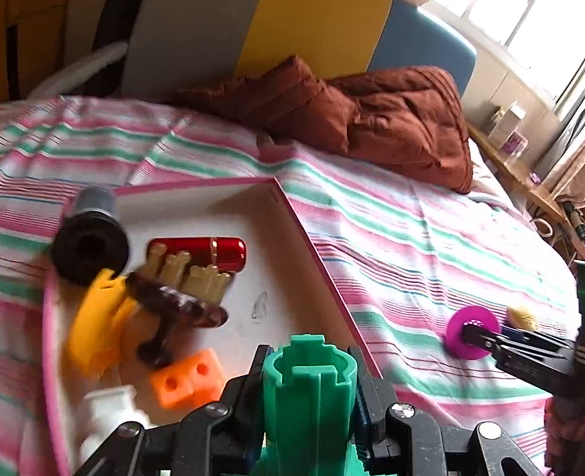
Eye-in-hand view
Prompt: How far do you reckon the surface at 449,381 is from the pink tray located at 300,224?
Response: 0.193m

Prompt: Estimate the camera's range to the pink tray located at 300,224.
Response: 0.236m

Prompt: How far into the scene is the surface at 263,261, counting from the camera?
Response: 0.236m

